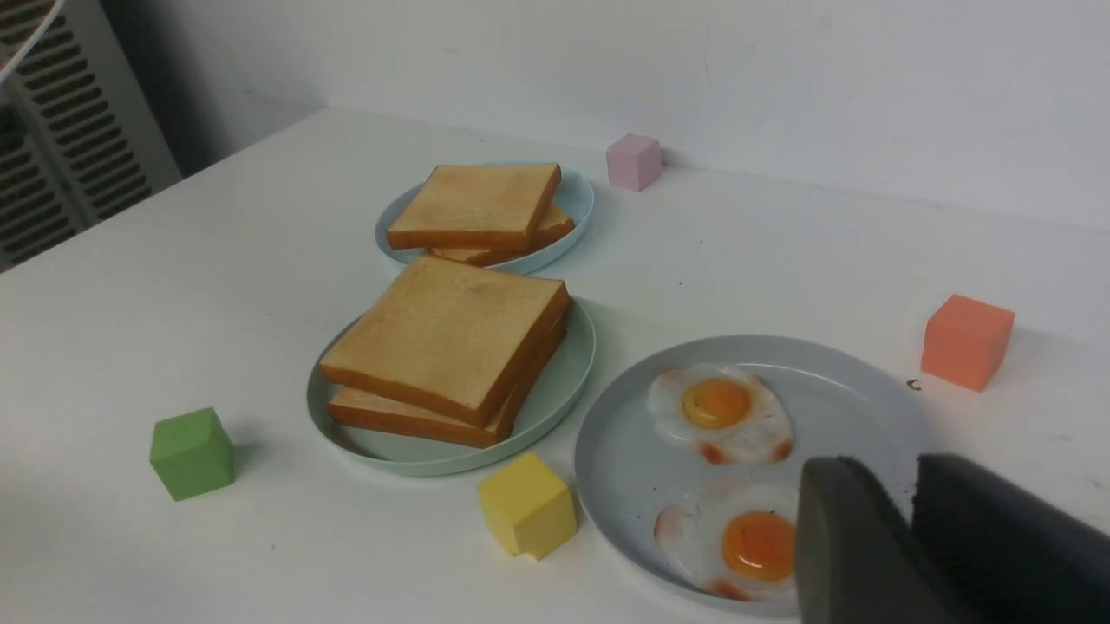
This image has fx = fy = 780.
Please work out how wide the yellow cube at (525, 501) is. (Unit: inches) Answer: 1.8in.
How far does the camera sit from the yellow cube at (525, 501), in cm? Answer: 38.5cm.
